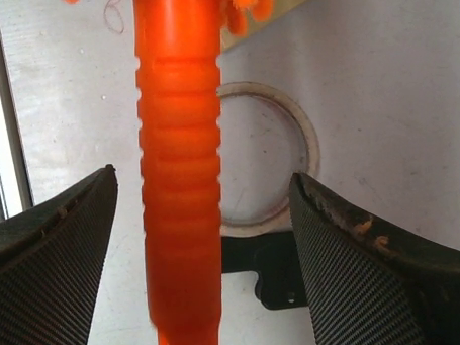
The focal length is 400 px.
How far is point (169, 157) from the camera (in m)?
0.116
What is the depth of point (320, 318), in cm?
10.9
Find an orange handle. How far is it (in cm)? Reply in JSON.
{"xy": [178, 18], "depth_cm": 10.9}
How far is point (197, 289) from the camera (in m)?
0.124
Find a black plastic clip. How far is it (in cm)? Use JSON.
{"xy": [270, 254], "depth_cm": 24.4}
